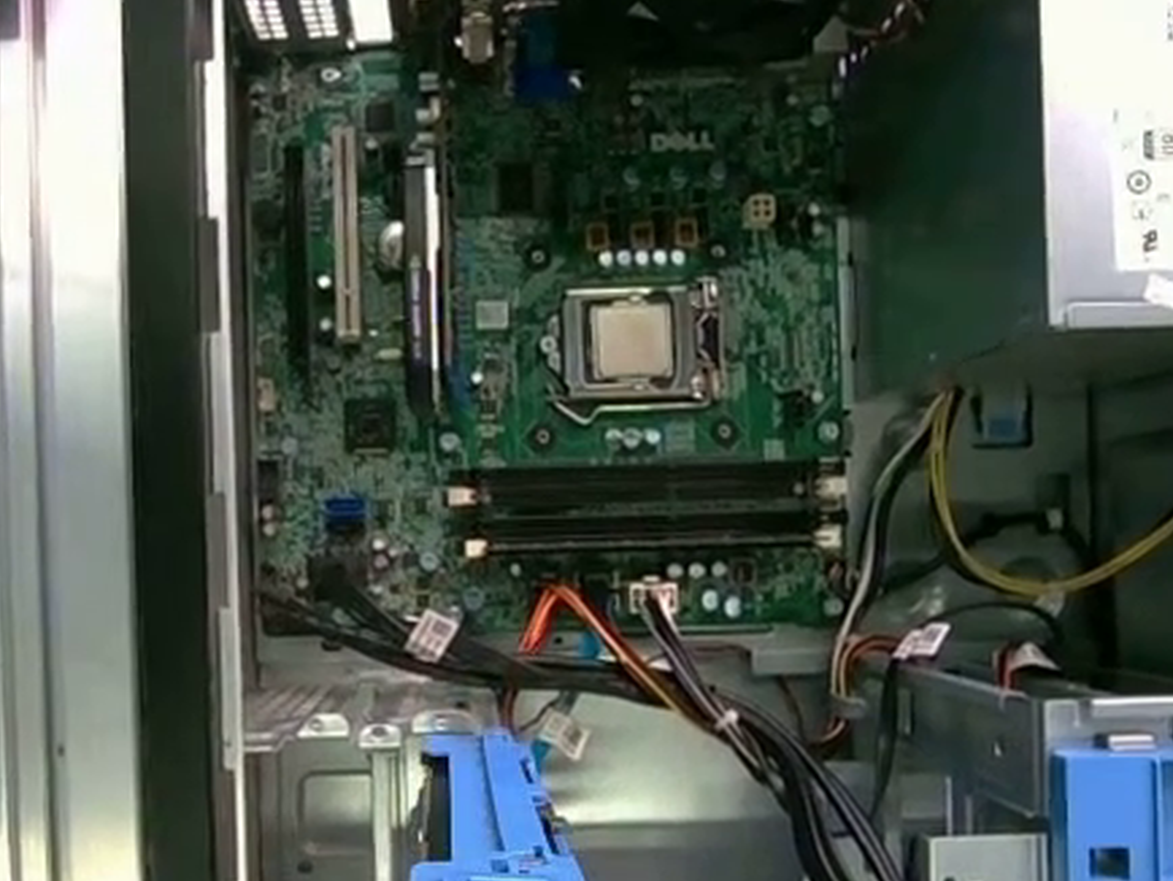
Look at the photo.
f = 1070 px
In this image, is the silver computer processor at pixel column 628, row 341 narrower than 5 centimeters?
yes
